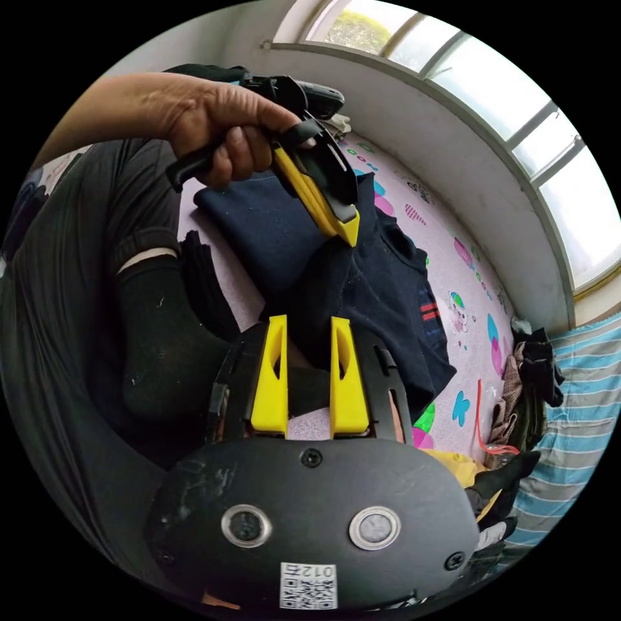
Looking through the camera, the spot at <250, 193> is about 299 mm away.
The spot at <446, 419> appears at a camera distance of 324 mm.
The spot at <441, 246> sits 535 mm from the camera.
The spot at <272, 242> lies at roughly 284 mm from the camera.
